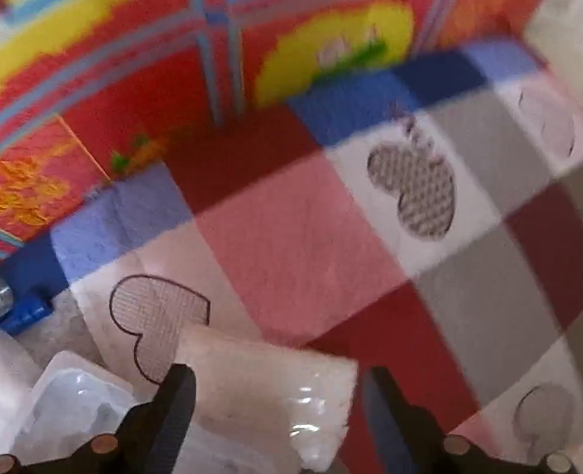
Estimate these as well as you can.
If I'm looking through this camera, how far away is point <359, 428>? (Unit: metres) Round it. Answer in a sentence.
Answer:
The distance between the lens and point <359, 428> is 0.15 m.
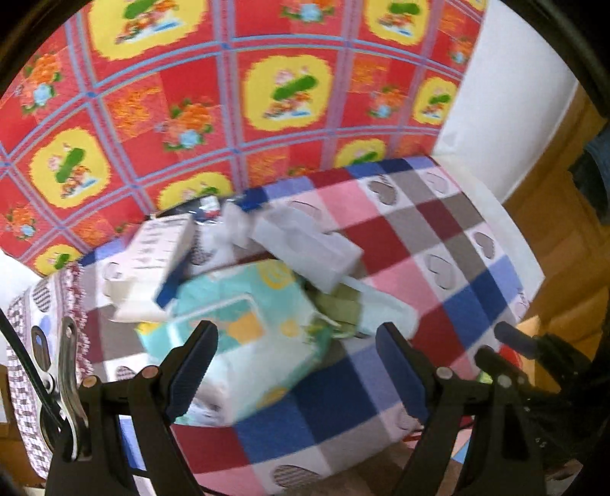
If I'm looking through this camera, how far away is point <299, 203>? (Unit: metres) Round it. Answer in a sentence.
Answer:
The distance between the lens and point <299, 203> is 0.34 m.
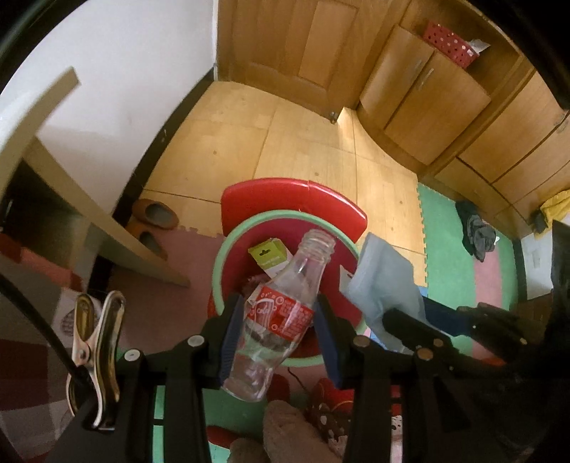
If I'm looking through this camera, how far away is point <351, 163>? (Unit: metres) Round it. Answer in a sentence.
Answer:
The distance between the lens and point <351, 163> is 1.06 m.
